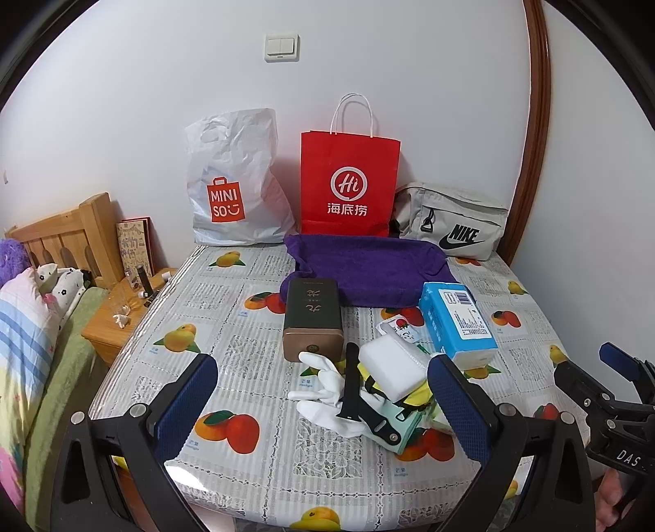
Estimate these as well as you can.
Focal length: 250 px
Prompt: Camera-wise, the point at x=315, y=272 or the point at x=199, y=422, which is closer? Tell me briefly.
Response: Pretty sure it's the point at x=199, y=422.

Prompt: The point at x=535, y=333 nearer to the lens than the point at x=456, y=212? Write 1 for yes and 0 for no.
Response: 1

Prompt: the point at x=492, y=276 vs the point at x=213, y=177, which is further away
Tell me briefly.
Response: That's the point at x=492, y=276.

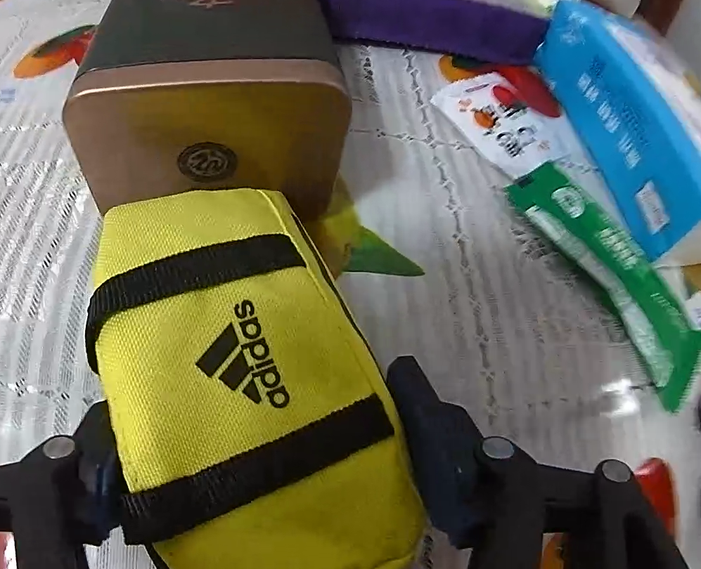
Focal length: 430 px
Prompt: Camera-wise, the point at x=368, y=21 or the point at x=337, y=270, which is closer? Tell me briefly.
Response: Pretty sure it's the point at x=337, y=270.

Prompt: The point at x=145, y=475 nearer to the lens than the point at x=162, y=222? Write 1 for yes and 0 for no.
Response: 1

Prompt: the point at x=586, y=154 vs the point at x=8, y=96, which is further away
Tell me briefly.
Response: That's the point at x=586, y=154.

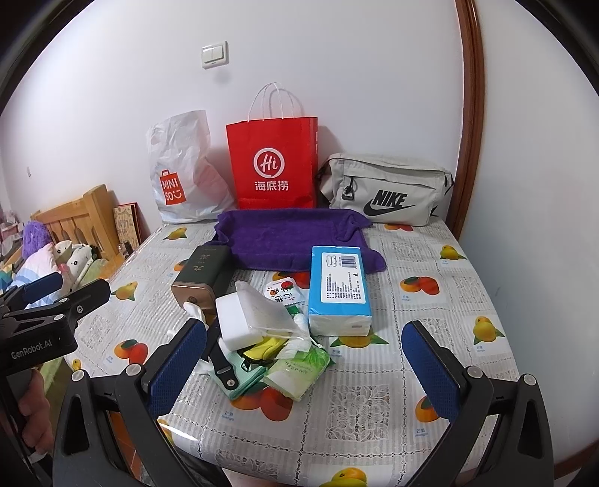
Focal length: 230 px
Prompt: Camera-wise, the point at x=133, y=308 or the point at x=199, y=190, which is closer? Tell me briefly.
Response: Pretty sure it's the point at x=133, y=308.

Prompt: The point at x=454, y=136 nearer to the lens than the point at x=120, y=271? Write 1 for yes and 0 for no.
Response: 0

Prompt: the point at x=178, y=367 vs the point at x=227, y=157, which is further away
Tell me briefly.
Response: That's the point at x=227, y=157.

